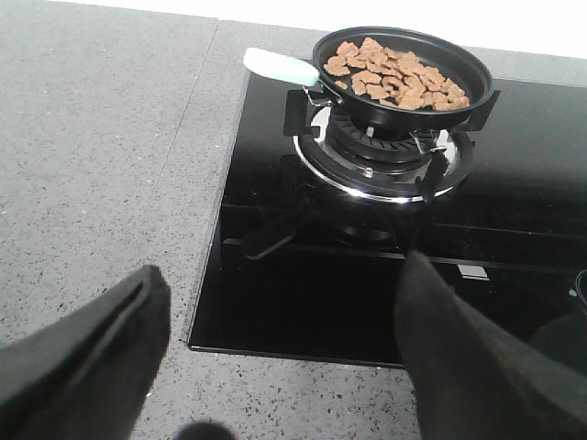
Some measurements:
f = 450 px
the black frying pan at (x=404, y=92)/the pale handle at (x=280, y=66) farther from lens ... black frying pan
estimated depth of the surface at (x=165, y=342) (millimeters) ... 108
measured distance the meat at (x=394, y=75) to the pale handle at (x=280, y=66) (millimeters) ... 145
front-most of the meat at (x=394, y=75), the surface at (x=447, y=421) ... surface at (x=447, y=421)
